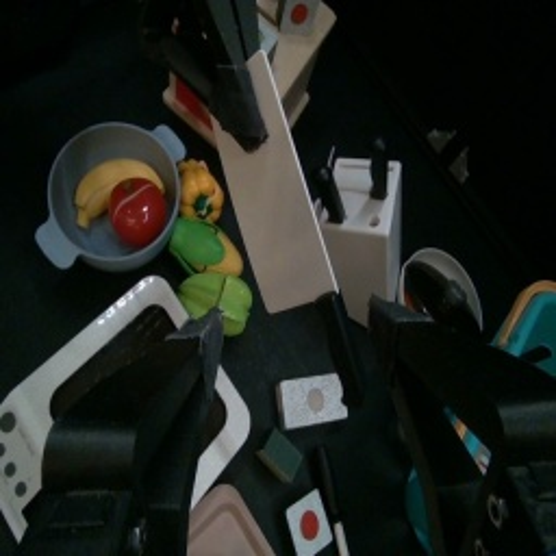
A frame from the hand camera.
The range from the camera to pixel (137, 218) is 15 inches.
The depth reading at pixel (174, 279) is 17 inches.
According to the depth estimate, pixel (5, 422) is 13 inches from the camera.
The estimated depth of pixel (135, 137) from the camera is 16 inches.
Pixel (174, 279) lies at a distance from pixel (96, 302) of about 4 inches.
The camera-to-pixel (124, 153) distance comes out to 16 inches.
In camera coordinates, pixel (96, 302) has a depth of 15 inches.
